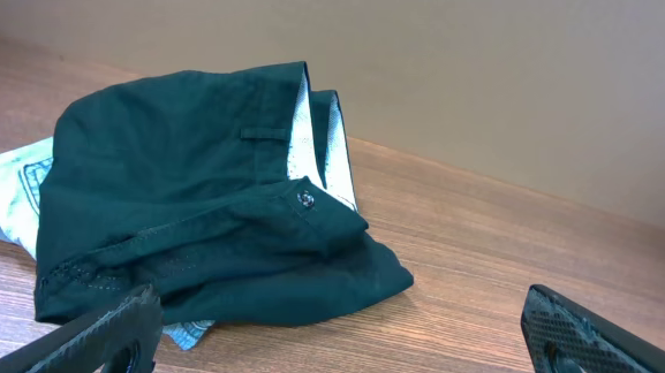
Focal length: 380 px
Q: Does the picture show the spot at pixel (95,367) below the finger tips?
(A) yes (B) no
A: A
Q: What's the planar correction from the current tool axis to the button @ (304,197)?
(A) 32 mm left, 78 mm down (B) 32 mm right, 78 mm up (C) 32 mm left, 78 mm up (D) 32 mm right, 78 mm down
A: A
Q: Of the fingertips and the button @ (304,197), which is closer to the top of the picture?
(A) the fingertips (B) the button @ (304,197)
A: B
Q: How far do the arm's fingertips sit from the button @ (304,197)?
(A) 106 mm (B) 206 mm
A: B
